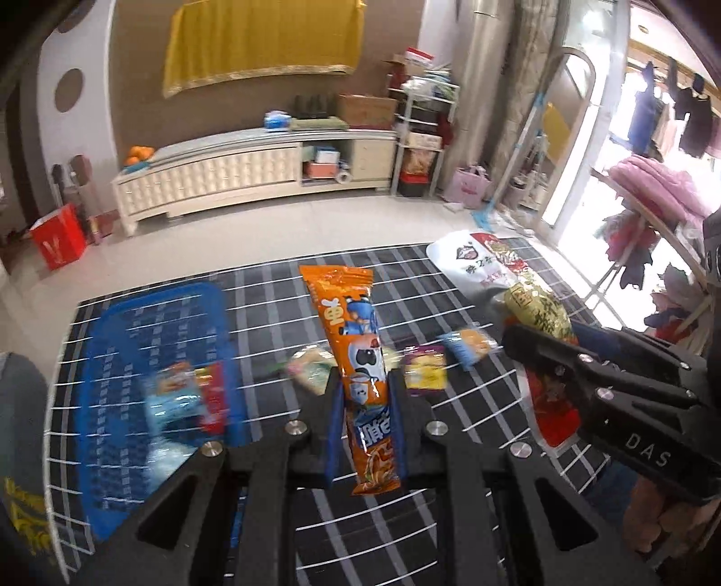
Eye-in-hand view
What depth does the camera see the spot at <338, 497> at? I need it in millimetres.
around 241 millimetres
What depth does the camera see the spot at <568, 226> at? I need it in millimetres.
around 1486 millimetres
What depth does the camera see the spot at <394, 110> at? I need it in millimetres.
around 1375 millimetres
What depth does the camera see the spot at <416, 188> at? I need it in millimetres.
around 1691 millimetres
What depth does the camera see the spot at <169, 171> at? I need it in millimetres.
around 1081 millimetres
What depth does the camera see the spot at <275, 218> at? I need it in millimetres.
around 1387 millimetres
